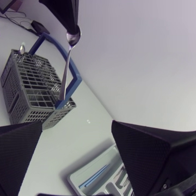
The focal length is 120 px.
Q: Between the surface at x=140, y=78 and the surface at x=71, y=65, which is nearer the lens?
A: The surface at x=71, y=65
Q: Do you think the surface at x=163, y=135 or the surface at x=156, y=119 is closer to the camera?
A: The surface at x=163, y=135
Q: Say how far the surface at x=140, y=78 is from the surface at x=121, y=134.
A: Approx. 684 mm
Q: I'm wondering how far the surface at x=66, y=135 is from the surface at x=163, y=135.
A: Approx. 382 mm
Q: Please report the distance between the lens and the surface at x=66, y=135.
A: Approx. 396 mm
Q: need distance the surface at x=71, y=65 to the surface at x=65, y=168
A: Approx. 275 mm
